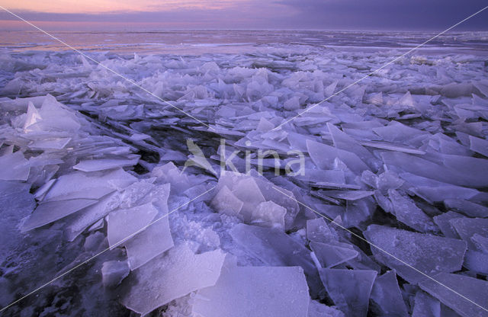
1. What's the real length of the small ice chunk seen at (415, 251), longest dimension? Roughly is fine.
Approximately 46 centimetres.
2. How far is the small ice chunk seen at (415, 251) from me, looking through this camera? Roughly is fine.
Depth: 133 centimetres.
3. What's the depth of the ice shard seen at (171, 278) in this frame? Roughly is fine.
Looks like 112 centimetres.
